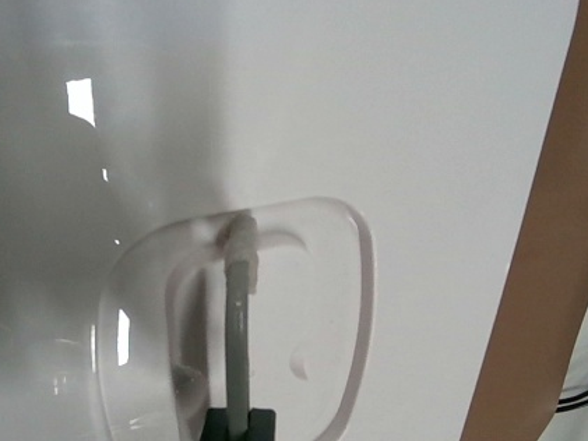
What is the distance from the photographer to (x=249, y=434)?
0.460 ft

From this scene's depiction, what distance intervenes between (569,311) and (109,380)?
501mm

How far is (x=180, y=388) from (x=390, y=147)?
13.6 centimetres

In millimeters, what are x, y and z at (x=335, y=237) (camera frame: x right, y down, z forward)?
(18, 8, 234)

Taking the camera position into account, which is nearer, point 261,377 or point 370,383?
point 261,377

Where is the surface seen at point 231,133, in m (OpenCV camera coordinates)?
(-0.022, -0.030, 0.189)

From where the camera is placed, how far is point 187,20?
17.5 cm

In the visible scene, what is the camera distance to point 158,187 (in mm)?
186

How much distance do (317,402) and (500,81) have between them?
0.21m

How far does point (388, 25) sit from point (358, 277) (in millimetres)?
111

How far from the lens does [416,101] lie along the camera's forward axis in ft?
0.82

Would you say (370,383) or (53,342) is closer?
(53,342)

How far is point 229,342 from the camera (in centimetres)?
14.5

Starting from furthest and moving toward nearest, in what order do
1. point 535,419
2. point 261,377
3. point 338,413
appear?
point 535,419 → point 338,413 → point 261,377

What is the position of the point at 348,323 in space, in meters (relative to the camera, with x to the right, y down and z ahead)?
(0.028, 0.053, 0.274)

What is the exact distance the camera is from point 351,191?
232 mm

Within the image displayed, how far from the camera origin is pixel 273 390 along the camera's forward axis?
0.818ft

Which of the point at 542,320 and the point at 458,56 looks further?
the point at 542,320

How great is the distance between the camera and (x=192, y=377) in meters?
0.20

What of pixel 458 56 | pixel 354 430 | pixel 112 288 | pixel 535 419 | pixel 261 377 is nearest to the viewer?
pixel 112 288

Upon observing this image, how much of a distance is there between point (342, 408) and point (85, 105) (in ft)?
0.72

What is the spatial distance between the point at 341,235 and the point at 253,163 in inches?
2.38

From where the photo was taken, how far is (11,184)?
174 millimetres
